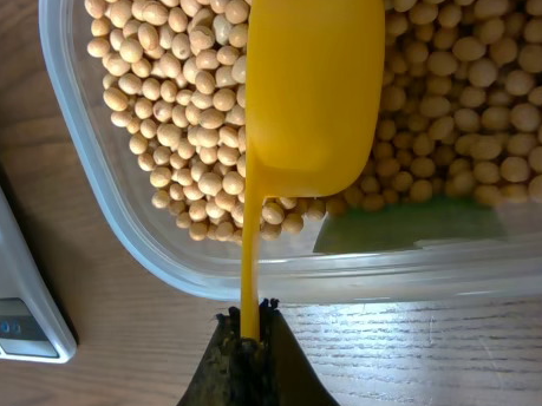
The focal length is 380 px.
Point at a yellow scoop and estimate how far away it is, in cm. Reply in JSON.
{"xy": [315, 54], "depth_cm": 8.2}
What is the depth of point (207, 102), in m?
0.11
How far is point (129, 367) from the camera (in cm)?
27.0
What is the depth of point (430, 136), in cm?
10.9
